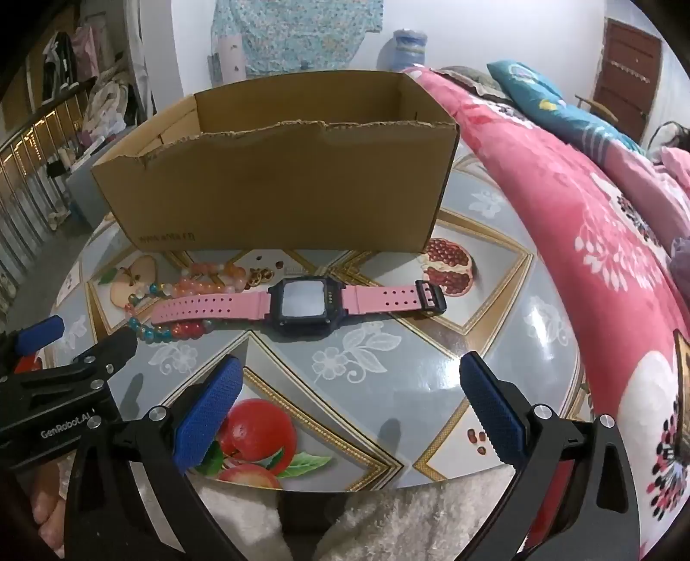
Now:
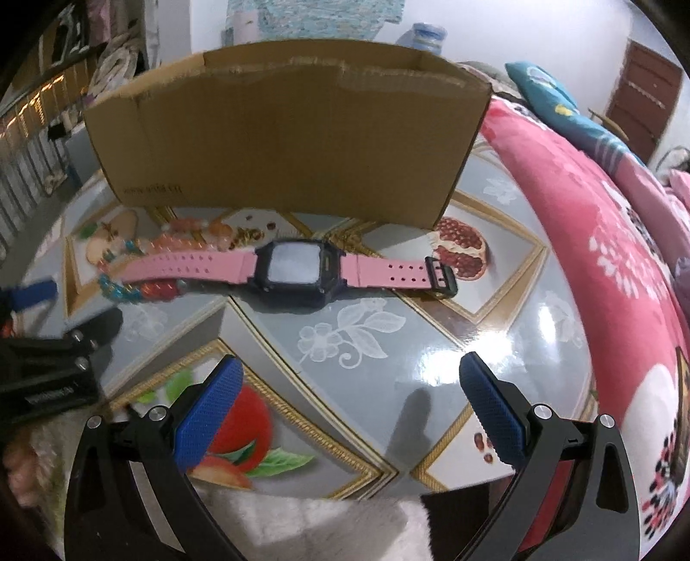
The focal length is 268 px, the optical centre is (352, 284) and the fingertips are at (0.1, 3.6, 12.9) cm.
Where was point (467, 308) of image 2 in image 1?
[456, 322]
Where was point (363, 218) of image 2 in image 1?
[359, 249]
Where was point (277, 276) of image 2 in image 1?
[289, 311]
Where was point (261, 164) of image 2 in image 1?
[265, 214]
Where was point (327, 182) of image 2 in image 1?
[324, 224]
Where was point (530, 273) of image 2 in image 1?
[514, 282]
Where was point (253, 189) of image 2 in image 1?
[258, 232]
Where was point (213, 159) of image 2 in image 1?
[222, 212]
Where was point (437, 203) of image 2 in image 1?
[423, 229]
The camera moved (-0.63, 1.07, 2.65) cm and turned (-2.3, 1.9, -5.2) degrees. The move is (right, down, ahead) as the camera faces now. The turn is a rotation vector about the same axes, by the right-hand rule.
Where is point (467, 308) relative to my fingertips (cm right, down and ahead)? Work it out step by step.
In image 1: (456, 322)
Lens distortion: small
Corrected for the turn = (456, 322) rotated by (2.3, -1.9, 5.2) degrees = (442, 319)
Disparity in x = 442 - 467 = -25 px
Pixels from centre = 442 - 352 = 90 px
Depth = (focal length * move right - pixels from centre * move ahead) / disparity = (268 * (-0.63) - 90 * 2.65) / (-25) = (-168.84 - 238.5) / (-25) = -407.34 / (-25) = 16.3 cm
Right of the camera ~ 7.5 cm
Down from the camera ~ 1.6 cm
Offset = (right, down, depth) - fingertips = (7.5, 1.6, 16.3) - (0.1, 3.6, 12.9) = (7.4, -2.0, 3.4) cm
Between the fingers? no
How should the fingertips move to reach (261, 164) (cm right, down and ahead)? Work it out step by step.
In image 1: (265, 214)
Lens distortion: too large to triangulate
Estimated depth ~ 14.6 cm
Right of the camera ~ -5.6 cm
Down from the camera ~ -7.3 cm
Offset = (right, down, depth) - fingertips = (-5.6, -7.3, 14.6) - (0.1, 3.6, 12.9) = (-5.7, -10.9, 1.7) cm
Between the fingers? no
